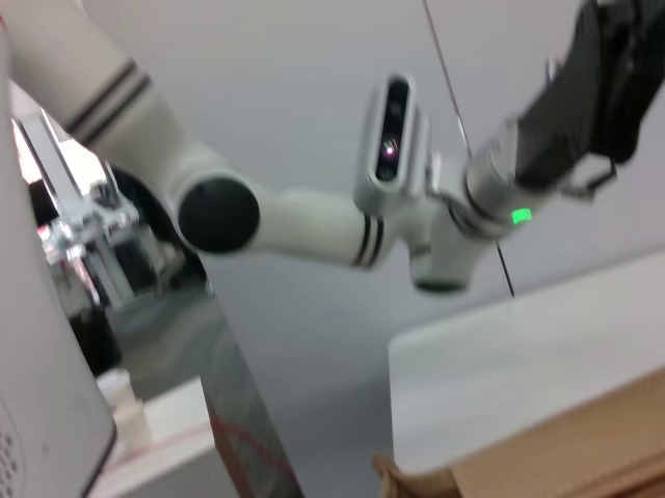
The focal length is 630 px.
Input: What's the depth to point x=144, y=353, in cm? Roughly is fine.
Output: 375
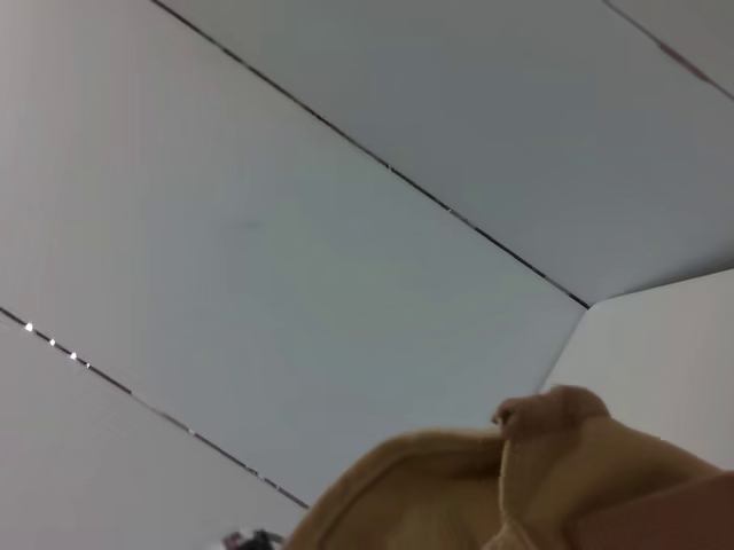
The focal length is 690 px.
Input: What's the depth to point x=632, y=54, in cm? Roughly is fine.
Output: 55
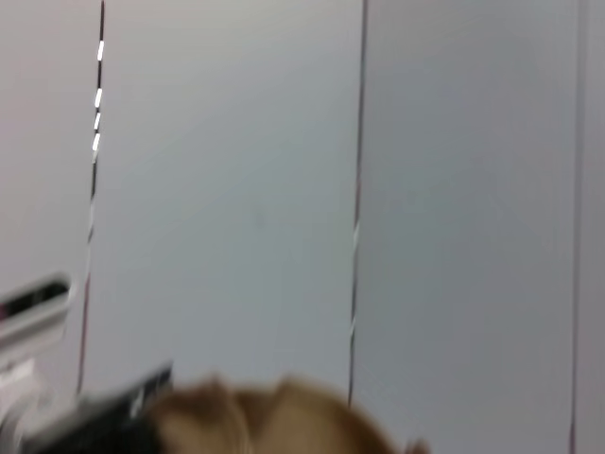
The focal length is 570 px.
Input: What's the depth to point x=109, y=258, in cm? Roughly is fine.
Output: 77
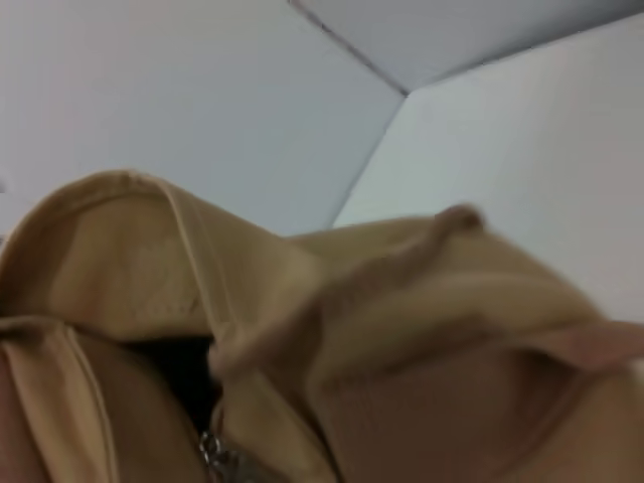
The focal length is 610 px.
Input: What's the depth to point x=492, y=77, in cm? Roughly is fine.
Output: 69
